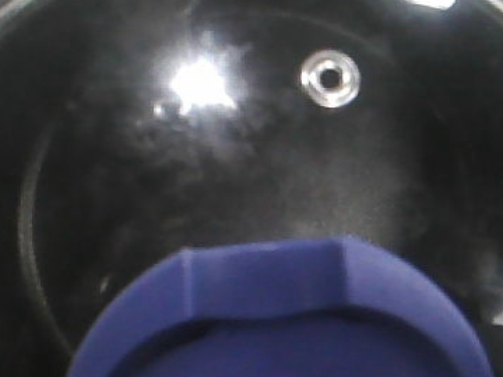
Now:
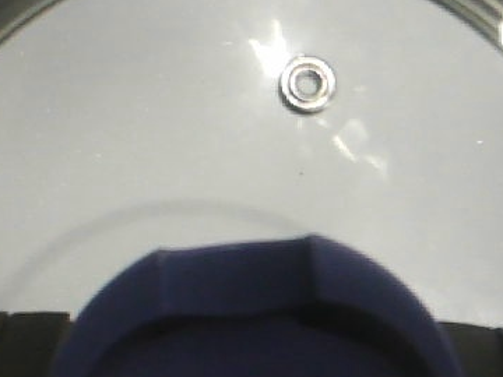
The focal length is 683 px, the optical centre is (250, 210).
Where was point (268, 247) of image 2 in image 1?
on the gripper
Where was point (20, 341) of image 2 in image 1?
on the gripper
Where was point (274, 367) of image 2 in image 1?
moved
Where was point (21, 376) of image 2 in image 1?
on the gripper
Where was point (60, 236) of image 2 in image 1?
out of view
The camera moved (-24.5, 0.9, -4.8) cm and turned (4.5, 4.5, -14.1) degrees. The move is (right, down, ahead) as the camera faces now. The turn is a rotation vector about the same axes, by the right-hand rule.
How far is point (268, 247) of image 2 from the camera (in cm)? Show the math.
In image 1: it moves with the camera, so can't triangulate
Depth by eye ≈ 8.0 cm
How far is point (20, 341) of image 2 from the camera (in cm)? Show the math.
In image 1: it moves with the camera, so can't triangulate
Depth by eye ≈ 9.8 cm
